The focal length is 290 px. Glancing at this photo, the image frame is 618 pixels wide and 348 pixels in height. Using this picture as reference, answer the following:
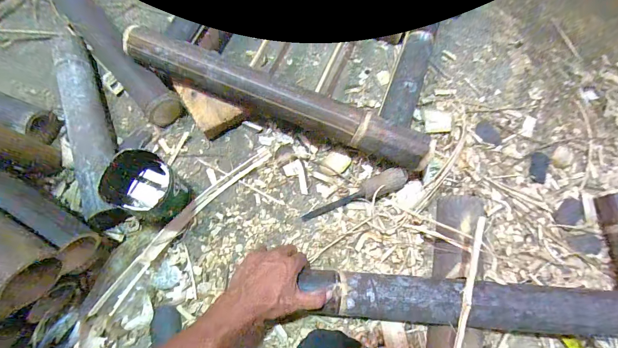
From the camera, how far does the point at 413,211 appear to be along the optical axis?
544 mm

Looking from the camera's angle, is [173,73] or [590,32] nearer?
[173,73]

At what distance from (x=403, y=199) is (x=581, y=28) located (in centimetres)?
68.0

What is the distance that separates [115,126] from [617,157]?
105.0cm

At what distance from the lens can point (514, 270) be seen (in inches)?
21.05

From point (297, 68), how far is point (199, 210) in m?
0.368

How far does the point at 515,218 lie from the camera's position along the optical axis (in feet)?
1.860

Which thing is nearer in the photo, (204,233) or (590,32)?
(204,233)

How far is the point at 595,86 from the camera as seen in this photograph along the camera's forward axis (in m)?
0.686

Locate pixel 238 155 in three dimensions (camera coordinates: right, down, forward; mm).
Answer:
(-140, -37, 582)

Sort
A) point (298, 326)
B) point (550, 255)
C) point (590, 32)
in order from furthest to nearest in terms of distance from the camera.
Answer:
point (590, 32)
point (550, 255)
point (298, 326)

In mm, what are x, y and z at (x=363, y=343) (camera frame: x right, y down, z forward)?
(90, 279, 480)

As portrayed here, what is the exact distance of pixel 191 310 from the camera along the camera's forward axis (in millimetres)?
487

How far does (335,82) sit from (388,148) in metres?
0.228

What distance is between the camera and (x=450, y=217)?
0.524 meters

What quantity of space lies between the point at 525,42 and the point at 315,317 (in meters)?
0.794

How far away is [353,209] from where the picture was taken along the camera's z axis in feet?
1.828

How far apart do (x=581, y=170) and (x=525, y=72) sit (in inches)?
10.00

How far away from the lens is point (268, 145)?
0.589 metres

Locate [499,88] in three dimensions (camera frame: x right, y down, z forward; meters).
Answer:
(0.437, -0.196, 0.670)

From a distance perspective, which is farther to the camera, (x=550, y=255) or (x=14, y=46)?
(x=14, y=46)

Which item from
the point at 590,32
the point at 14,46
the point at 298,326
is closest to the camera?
the point at 298,326

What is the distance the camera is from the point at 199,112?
558 mm
